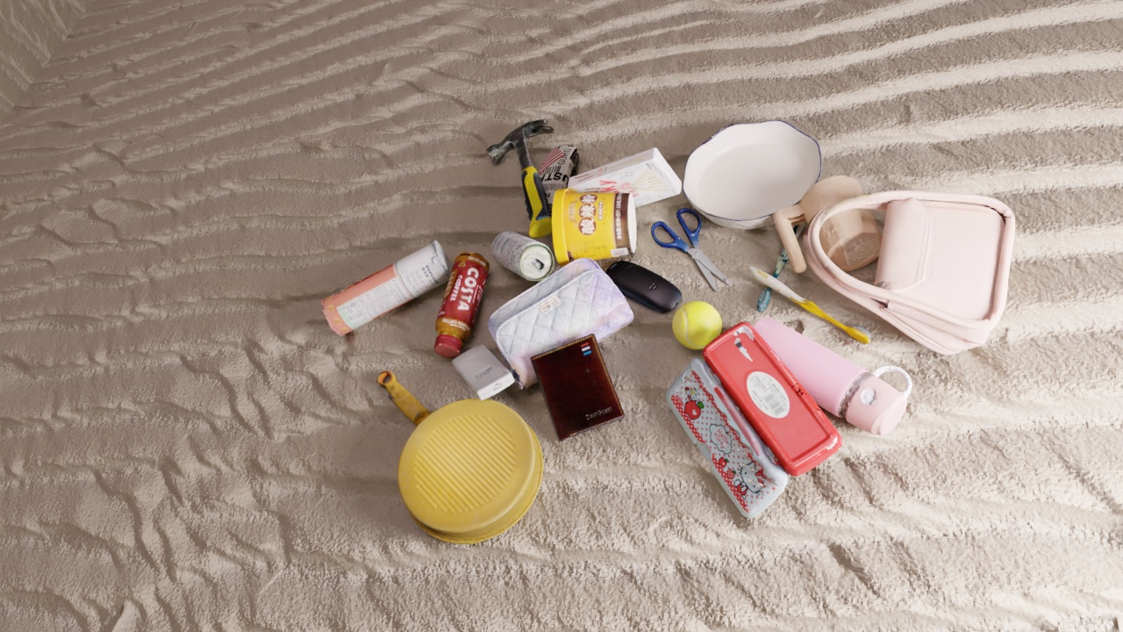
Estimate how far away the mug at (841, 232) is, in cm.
109.3
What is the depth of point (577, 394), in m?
1.075
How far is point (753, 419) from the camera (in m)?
0.936
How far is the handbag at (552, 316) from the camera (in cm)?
116.2
